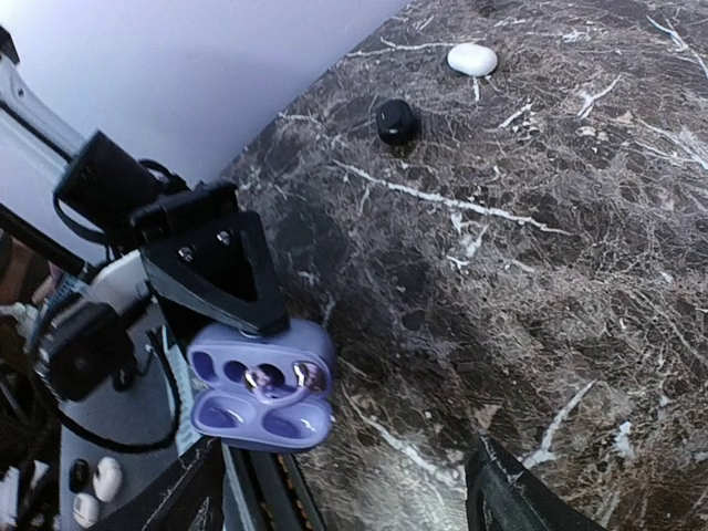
Find: distance between gripper tips and the purple charging case at [227, 412]. [inches] Leave out the unit.
Answer: 3.0
